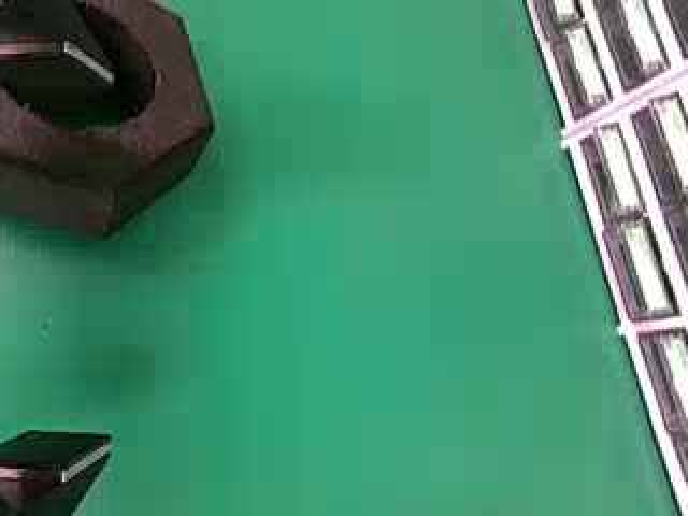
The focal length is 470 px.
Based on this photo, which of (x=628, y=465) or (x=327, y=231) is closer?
(x=327, y=231)

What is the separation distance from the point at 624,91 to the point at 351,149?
0.760ft

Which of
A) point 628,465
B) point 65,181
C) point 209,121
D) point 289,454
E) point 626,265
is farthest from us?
point 626,265

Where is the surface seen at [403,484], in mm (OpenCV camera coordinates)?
(30, 117, 237)

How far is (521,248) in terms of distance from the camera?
33.6 cm

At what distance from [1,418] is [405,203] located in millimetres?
226

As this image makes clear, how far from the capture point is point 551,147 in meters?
0.390

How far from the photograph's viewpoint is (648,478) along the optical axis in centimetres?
33.5

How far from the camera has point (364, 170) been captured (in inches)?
11.11

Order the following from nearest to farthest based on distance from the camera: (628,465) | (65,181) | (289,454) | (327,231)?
(65,181), (289,454), (327,231), (628,465)

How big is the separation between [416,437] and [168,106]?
0.658 feet

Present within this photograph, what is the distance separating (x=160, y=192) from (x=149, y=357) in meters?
0.071

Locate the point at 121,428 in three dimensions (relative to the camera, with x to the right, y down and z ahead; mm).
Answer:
(-88, 68, 181)

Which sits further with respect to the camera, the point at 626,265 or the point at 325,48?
the point at 626,265

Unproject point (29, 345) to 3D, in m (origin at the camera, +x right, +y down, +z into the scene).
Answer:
(-0.120, 0.033, 0.173)

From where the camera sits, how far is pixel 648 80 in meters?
0.342

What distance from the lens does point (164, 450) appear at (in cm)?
18.7

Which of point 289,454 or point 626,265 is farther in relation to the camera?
point 626,265

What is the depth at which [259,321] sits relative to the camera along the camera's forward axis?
22.2 centimetres

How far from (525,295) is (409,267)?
100 millimetres

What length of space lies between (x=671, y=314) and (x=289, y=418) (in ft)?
0.939

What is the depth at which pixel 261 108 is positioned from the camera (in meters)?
0.256

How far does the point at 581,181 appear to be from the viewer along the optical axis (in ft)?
1.264
